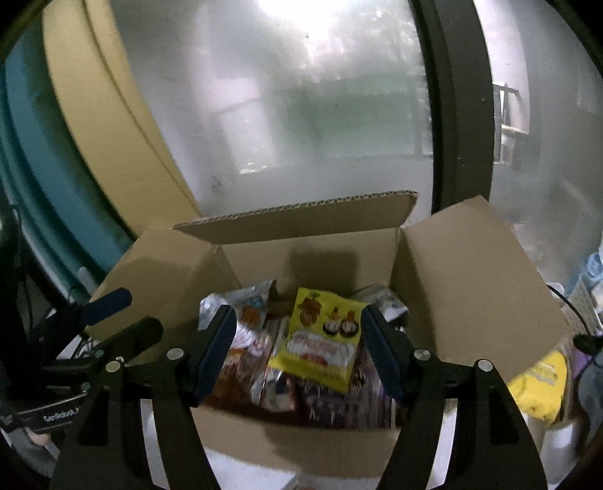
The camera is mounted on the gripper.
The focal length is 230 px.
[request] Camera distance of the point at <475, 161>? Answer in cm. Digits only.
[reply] 20.1
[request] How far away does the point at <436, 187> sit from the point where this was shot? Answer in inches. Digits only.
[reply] 11.1
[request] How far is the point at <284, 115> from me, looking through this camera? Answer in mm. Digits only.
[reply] 270
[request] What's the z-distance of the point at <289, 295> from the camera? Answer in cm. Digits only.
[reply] 38.4
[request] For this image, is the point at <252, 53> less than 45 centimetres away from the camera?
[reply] yes
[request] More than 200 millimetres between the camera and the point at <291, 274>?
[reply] yes
